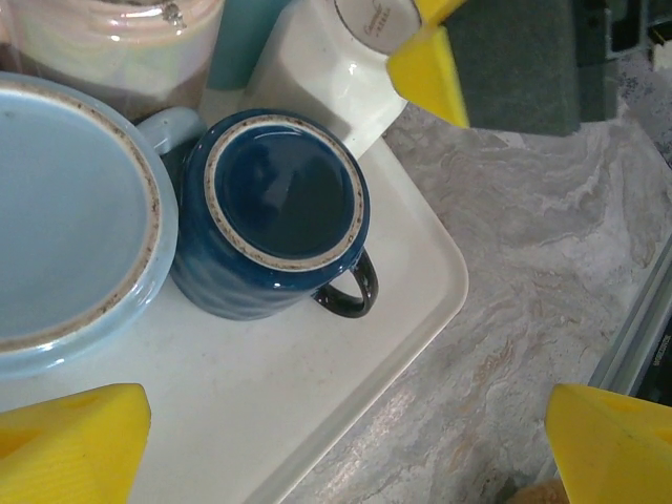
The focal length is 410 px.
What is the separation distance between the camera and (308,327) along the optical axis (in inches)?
9.85

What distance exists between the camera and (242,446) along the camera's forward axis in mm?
217

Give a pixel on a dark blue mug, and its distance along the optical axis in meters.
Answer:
(284, 205), 0.172 meters

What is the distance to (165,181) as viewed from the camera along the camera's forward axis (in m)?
0.153

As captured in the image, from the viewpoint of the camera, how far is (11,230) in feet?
0.420

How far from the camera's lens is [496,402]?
0.300 m

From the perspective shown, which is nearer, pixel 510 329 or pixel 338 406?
pixel 338 406

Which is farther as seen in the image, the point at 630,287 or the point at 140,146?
the point at 630,287

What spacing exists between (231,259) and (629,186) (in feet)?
1.573

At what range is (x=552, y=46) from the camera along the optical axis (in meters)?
0.117

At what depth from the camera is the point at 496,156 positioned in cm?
37.0

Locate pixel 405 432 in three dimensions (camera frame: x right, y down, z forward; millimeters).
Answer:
(41, 115, 263)

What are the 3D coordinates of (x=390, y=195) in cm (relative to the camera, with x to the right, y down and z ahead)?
(3.6, -4.1, 30.0)

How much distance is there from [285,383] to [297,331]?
0.031m

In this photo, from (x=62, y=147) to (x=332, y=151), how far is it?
0.104 m

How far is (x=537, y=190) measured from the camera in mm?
383

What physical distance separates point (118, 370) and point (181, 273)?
5.8cm

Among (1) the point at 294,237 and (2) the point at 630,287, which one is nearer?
(1) the point at 294,237
